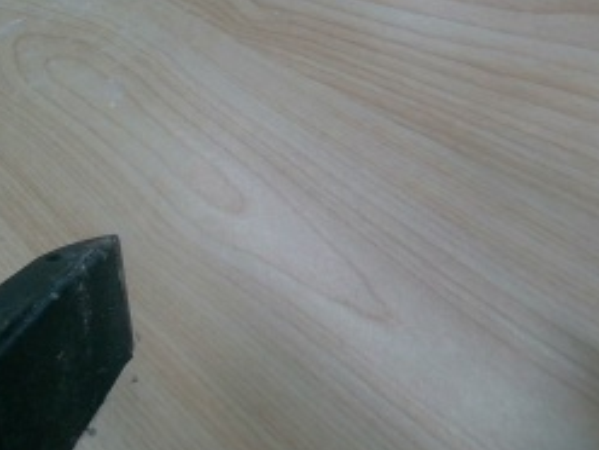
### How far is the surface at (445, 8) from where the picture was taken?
Approximately 17.3 centimetres

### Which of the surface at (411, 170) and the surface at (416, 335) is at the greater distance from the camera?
The surface at (411, 170)

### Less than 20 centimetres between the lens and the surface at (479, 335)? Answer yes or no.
Yes

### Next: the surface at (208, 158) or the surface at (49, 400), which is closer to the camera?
The surface at (49, 400)

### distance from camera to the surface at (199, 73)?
Approximately 17.5 centimetres

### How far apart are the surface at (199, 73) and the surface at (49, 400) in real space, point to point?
Approximately 12.5 centimetres

